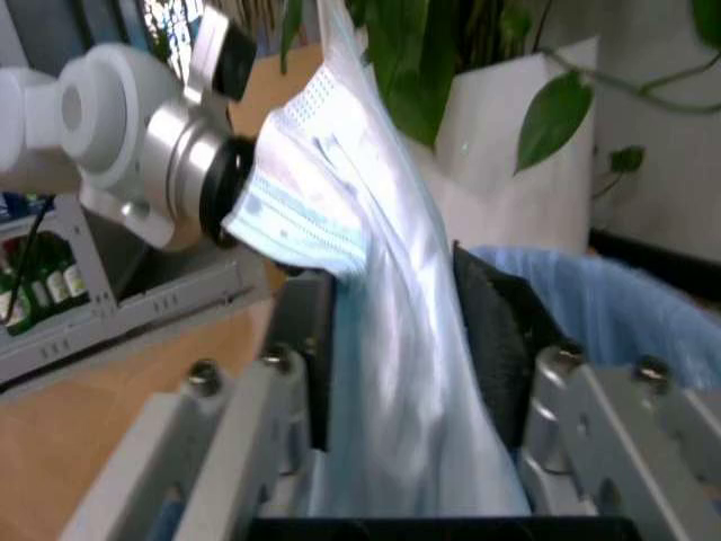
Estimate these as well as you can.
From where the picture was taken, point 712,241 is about 72.1 centimetres away.
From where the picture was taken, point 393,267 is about 13.5 centimetres away.
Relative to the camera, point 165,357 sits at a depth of 110.4 centimetres.
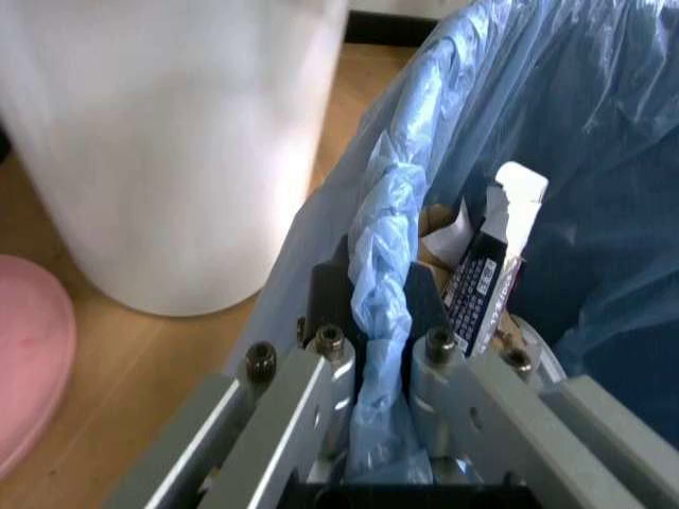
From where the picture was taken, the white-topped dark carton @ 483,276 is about 19.0 centimetres away.
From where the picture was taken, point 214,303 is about 44.8 centimetres away.
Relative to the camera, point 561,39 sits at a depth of 16.1 centimetres.
